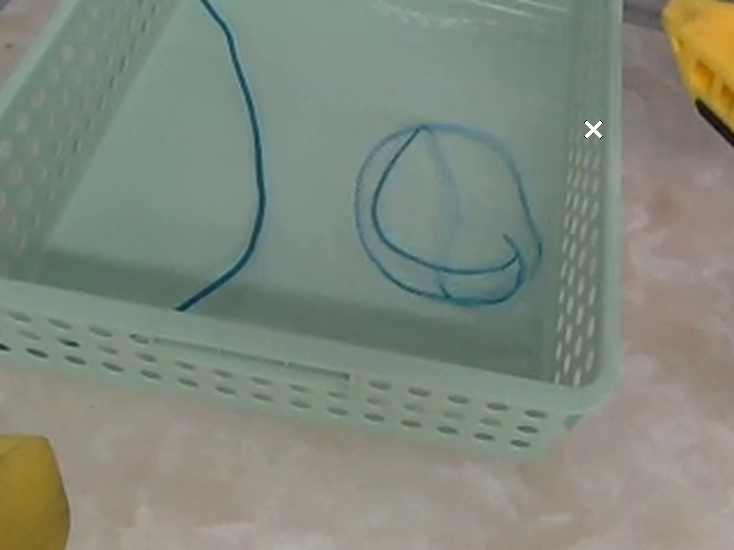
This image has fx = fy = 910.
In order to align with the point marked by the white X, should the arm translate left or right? To grasp the point marked by the white X, the jaws have to slide right.
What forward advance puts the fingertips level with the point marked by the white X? Moving straight along its axis, the tool tip reaches the level of the point marked by the white X after 33.2 centimetres.
